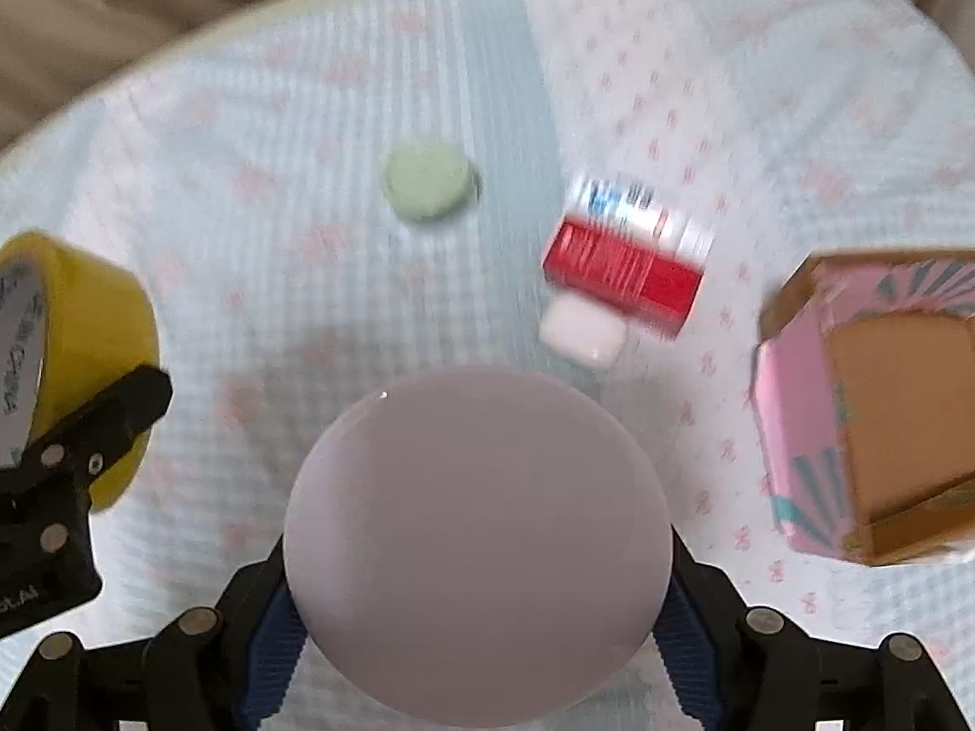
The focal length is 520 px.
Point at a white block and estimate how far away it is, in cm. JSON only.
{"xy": [583, 332], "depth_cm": 35.1}
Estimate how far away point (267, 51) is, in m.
0.491
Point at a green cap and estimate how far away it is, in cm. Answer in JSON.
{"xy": [429, 183], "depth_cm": 39.8}
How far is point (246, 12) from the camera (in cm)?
54.5
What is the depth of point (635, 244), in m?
0.333
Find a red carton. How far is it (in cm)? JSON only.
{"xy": [626, 272], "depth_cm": 32.9}
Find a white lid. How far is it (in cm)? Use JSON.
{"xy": [478, 546], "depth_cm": 8.5}
